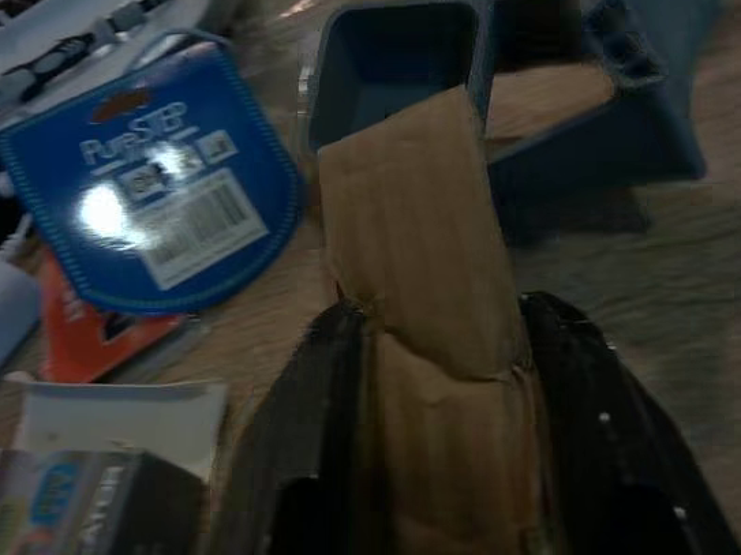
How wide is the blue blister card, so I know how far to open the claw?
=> ~79 millimetres.
